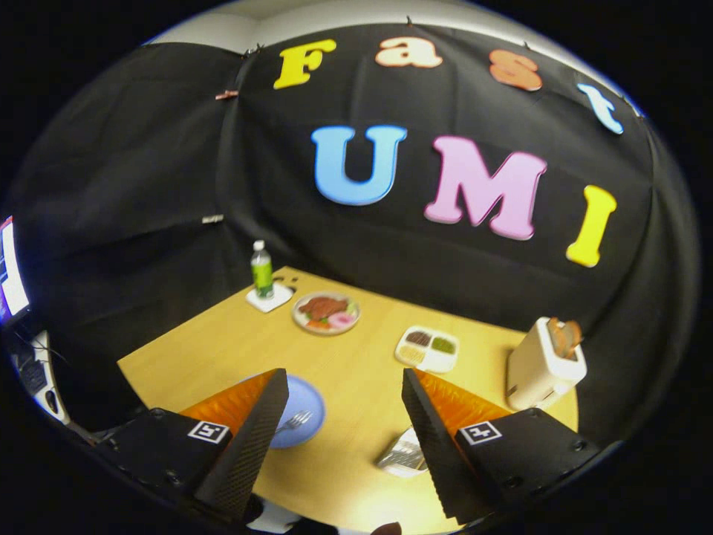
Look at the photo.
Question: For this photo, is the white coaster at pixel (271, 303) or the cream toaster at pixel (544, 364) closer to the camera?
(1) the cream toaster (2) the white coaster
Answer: 1

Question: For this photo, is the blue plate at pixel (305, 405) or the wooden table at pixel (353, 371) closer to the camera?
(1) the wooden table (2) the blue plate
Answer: 2

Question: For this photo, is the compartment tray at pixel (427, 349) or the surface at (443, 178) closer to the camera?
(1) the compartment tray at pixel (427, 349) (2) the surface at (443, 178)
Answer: 1

